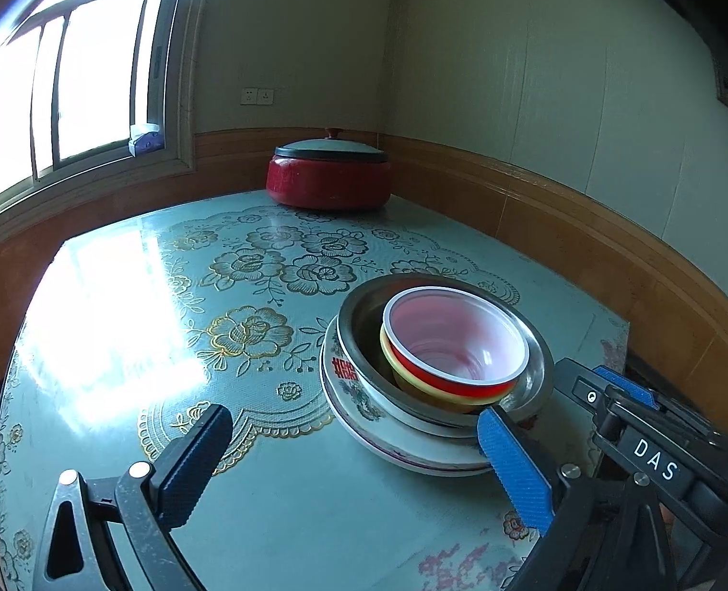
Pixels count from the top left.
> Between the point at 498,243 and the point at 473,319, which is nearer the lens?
The point at 473,319.
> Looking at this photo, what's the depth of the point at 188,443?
7.4 cm.
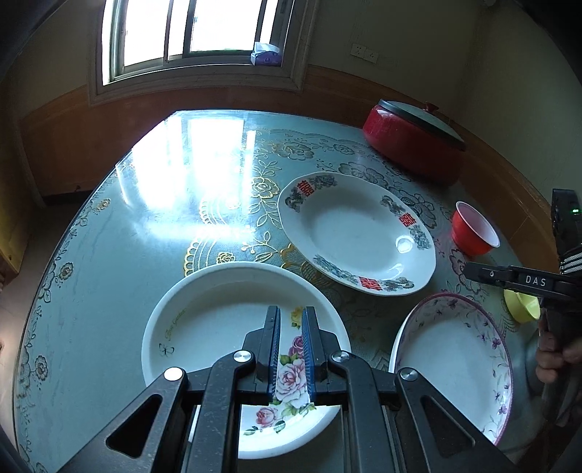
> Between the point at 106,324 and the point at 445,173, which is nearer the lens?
The point at 106,324.
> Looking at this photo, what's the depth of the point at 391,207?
29.4 cm.
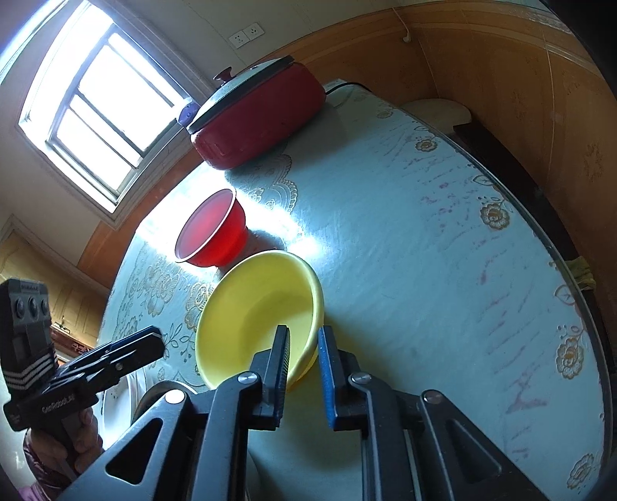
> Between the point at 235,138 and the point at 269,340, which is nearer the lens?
The point at 269,340.
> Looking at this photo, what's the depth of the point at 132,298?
45.9 cm.
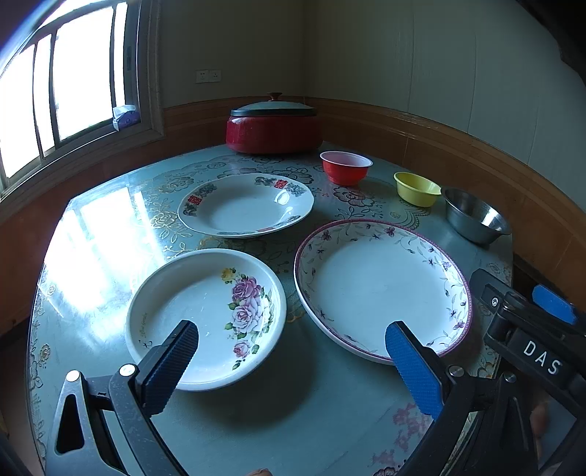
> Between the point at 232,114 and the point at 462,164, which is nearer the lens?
The point at 232,114.
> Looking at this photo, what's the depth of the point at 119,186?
49.1 cm.
